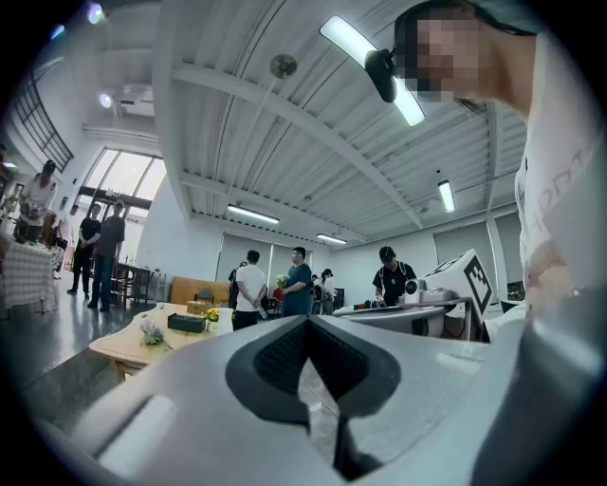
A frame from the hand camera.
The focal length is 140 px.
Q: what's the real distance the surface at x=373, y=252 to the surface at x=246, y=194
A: About 4074 mm.
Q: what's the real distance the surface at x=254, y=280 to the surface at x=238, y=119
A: About 2081 mm.
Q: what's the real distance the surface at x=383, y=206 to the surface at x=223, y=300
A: About 4666 mm.
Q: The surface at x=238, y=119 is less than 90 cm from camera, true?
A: No.
